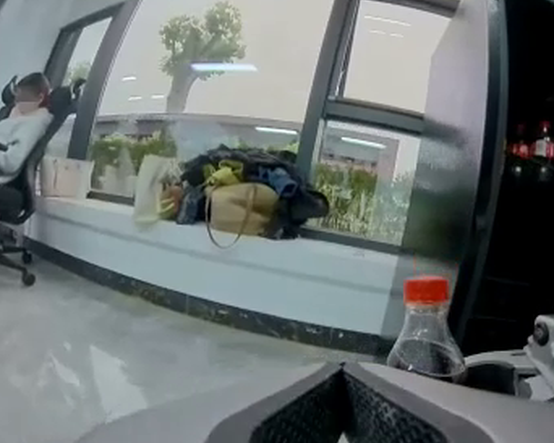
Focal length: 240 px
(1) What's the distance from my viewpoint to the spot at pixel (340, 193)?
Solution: Roughly 1174 mm.
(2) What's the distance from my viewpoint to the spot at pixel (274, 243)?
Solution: Roughly 925 mm.
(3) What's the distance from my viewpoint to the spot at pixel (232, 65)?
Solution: Roughly 1324 mm.
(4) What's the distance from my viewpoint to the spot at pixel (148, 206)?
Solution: Roughly 1026 mm.
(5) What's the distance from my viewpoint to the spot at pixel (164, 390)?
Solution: Roughly 575 mm.
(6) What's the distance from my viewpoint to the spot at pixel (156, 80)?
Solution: Roughly 1460 mm.
